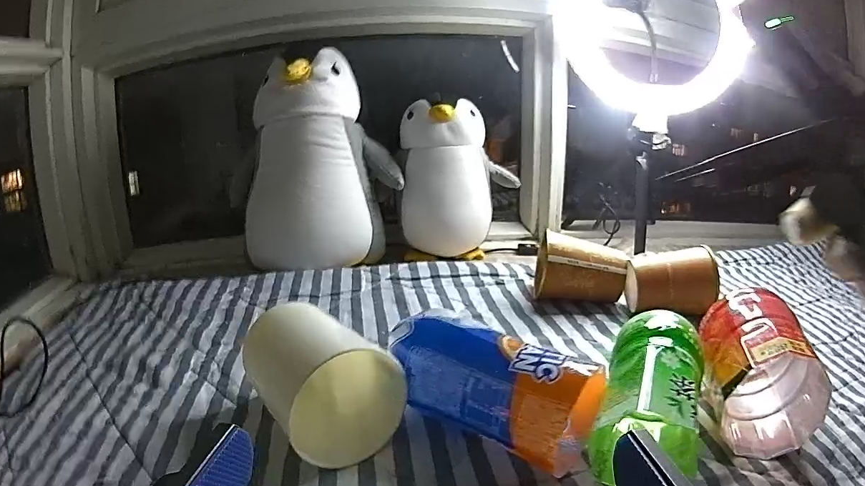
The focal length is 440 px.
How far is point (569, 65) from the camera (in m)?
0.536
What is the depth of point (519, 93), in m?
0.585
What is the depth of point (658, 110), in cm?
48.2
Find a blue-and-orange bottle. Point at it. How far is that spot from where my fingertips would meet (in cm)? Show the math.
Where the fingertips would meet: pixel (433, 413), depth ≈ 13.1 cm
Blue-and-orange bottle: pixel (495, 390), depth ≈ 21.8 cm
Ahead = object depth - fingertip depth = 21.8 - 13.1 = 8.7 cm
Right of the fingertips ≈ 3.1 cm
Down from the fingertips ≈ 1.2 cm
Straight-line distance = √(ahead² + right² + down²) = √(8.7² + 3.1² + 1.2²) = 9.3 cm
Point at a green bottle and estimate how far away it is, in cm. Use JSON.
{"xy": [646, 396], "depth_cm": 19.5}
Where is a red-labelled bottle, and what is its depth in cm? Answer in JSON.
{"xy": [764, 382], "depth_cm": 20.0}
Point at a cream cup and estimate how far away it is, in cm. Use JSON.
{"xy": [325, 386], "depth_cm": 20.8}
